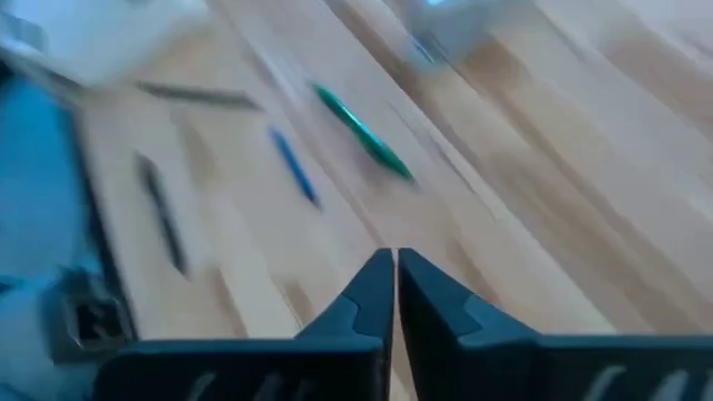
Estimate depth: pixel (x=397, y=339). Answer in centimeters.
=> Approximately 25.6cm.
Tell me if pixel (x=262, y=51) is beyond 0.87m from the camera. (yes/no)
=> No.
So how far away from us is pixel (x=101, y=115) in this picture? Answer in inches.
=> Approximately 17.0in.
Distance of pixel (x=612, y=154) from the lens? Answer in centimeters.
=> Approximately 25.3cm.
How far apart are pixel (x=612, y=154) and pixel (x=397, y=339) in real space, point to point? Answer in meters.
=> Approximately 0.200m.
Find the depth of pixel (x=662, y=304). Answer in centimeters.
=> Approximately 21.8cm.
